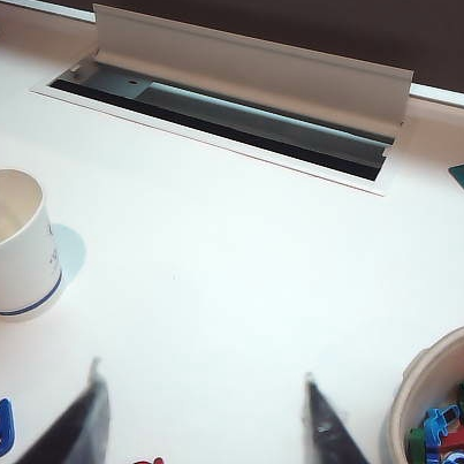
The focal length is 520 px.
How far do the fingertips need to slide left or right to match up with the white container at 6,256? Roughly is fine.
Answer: It comes to 140 mm left.
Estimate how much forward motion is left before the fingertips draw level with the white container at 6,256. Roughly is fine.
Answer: 178 mm in the pointing direction.
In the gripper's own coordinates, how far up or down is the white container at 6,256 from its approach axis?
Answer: It's 116 mm down.
